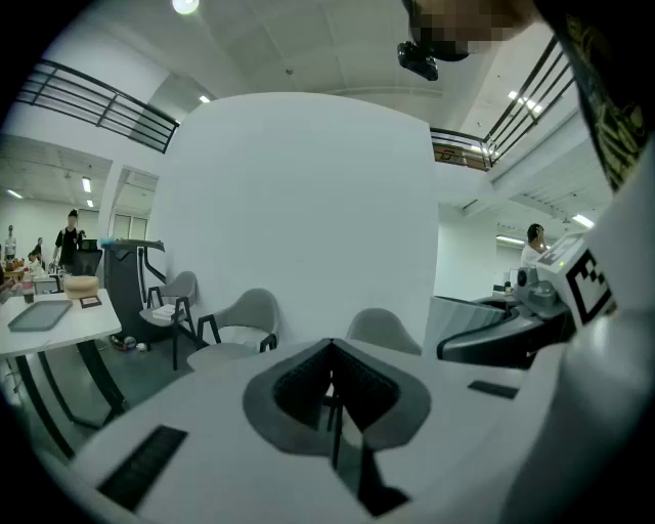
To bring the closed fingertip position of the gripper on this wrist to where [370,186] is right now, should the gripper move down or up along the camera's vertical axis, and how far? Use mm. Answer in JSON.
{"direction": "up", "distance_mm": 516}

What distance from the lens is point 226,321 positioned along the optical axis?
899 millimetres

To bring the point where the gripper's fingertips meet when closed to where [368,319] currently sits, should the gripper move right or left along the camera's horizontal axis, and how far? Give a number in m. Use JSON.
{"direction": "right", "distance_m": 0.197}

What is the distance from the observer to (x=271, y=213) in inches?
40.01

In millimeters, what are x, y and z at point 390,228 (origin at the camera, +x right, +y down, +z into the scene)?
(344, -200, 828)

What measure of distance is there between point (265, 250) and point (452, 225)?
3.85m

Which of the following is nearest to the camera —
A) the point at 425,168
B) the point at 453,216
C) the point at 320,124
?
the point at 425,168

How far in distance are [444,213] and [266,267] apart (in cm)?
382.8

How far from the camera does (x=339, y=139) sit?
0.90m

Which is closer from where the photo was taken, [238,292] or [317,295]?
[317,295]

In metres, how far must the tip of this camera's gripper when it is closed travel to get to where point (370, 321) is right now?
0.73

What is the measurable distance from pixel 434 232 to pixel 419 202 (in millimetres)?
196

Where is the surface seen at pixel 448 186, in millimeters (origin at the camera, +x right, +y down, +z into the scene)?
(2357, -1532, 2426)

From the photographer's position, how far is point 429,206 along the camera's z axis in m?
0.77

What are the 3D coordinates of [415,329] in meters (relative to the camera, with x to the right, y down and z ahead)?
(0.493, 0.374, 0.788)

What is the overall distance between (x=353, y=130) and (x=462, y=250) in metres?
3.52

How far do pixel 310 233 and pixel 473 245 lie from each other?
391.1cm

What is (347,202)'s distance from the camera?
2.915 ft

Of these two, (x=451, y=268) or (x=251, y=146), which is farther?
(x=451, y=268)

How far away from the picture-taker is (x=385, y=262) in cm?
83.6

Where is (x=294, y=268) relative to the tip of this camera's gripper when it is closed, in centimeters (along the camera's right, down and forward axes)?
(-23.1, -2.5, 85.7)

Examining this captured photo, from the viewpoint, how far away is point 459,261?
2.89 meters

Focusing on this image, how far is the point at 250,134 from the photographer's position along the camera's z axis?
111.4cm

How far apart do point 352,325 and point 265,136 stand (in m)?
1.60

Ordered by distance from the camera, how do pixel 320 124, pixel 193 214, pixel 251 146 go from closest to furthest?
pixel 320 124
pixel 251 146
pixel 193 214

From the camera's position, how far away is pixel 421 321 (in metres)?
0.78

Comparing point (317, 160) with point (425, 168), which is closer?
point (425, 168)
